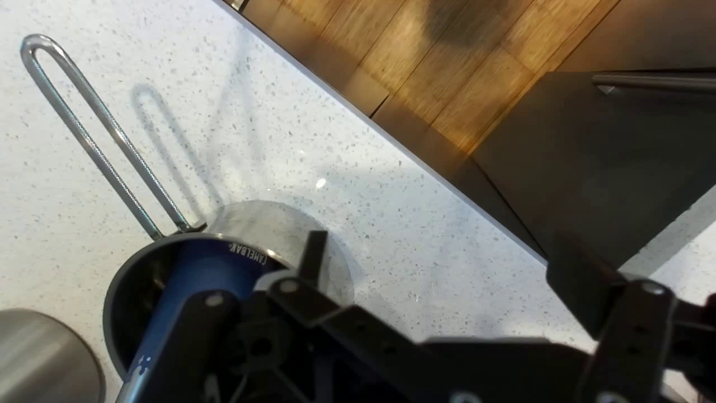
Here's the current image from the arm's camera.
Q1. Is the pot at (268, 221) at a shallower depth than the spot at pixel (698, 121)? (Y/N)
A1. Y

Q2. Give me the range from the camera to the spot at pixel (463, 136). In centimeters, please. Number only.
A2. 120.4

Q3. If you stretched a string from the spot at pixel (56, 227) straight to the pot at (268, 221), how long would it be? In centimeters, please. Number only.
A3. 23.4

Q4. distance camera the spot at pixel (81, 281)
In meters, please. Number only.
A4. 0.406

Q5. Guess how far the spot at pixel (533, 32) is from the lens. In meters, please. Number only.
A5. 1.107

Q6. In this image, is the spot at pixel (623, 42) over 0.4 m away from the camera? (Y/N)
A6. Y

